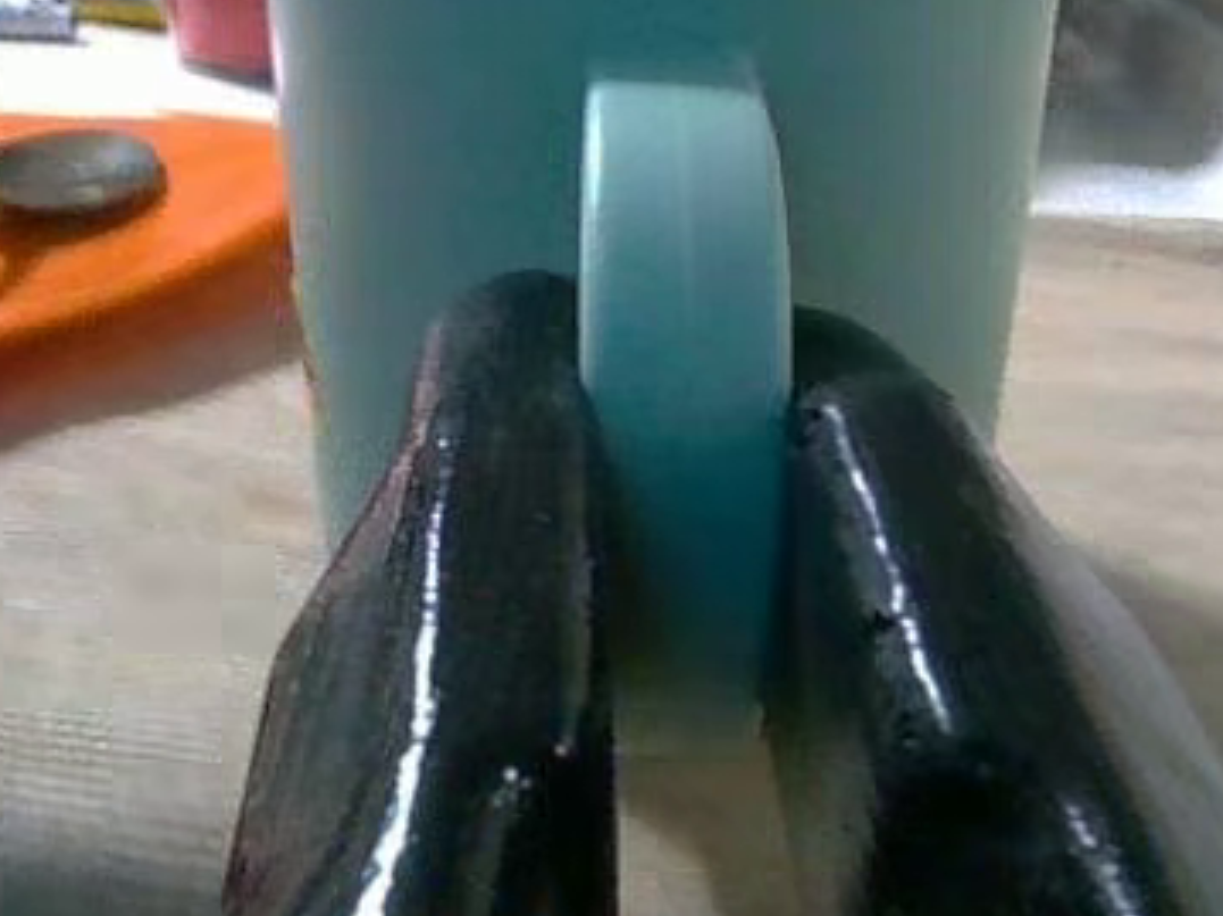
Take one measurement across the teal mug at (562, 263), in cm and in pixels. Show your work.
Physical span ≈ 7.2 cm
Edges: (299, 269), (1017, 255)
Span in the image = √((1017 - 299)² + (269 - 255)²) = 718 px
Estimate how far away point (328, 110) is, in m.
0.12
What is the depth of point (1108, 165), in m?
0.38
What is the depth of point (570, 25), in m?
0.10
